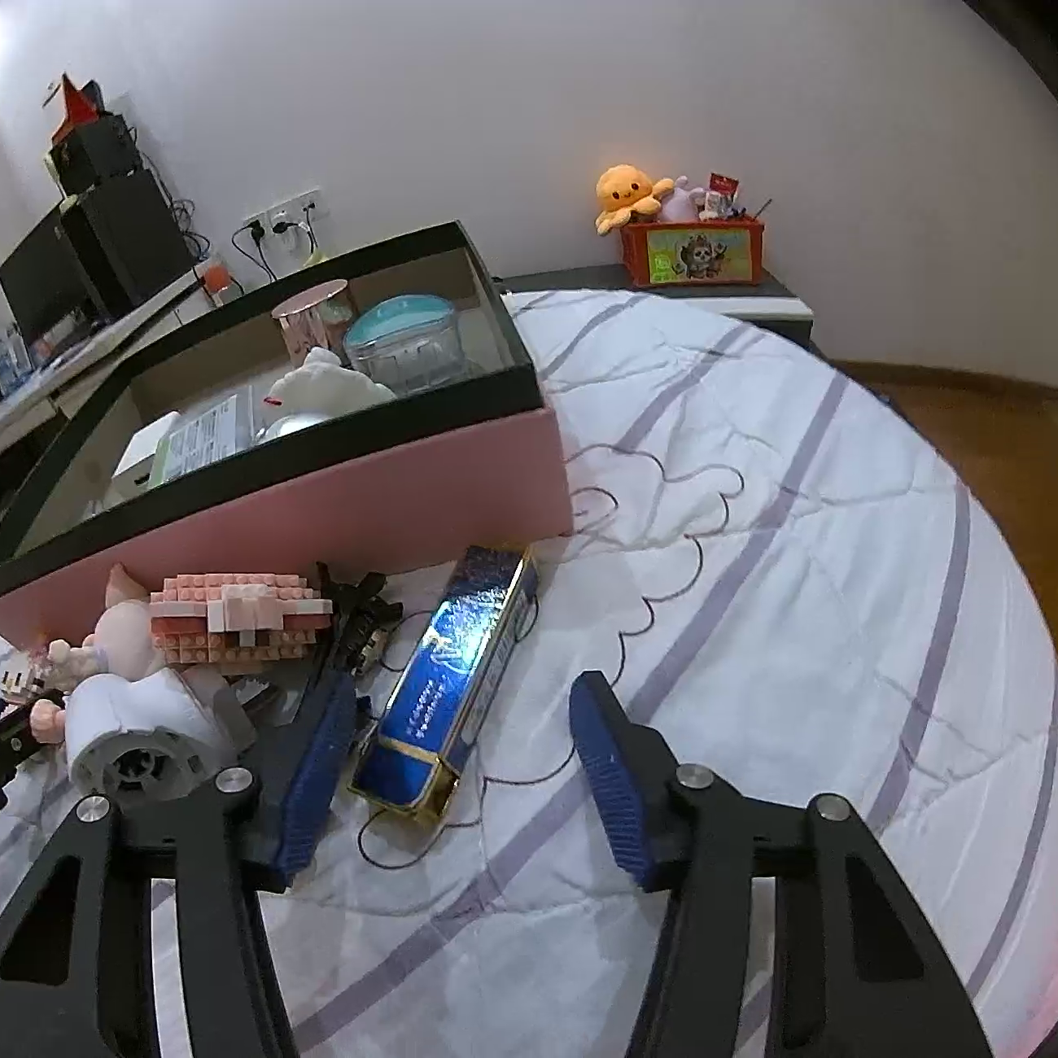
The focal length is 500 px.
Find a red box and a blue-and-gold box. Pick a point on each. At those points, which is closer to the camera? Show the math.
Red box: pixel (693, 251), depth ≈ 86.2 cm
Blue-and-gold box: pixel (413, 762), depth ≈ 10.6 cm
Compare the depths: 10.6 < 86.2
Closer to the camera: blue-and-gold box
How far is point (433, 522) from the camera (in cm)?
14.9
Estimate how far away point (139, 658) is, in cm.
13.3
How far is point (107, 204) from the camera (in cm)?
76.7
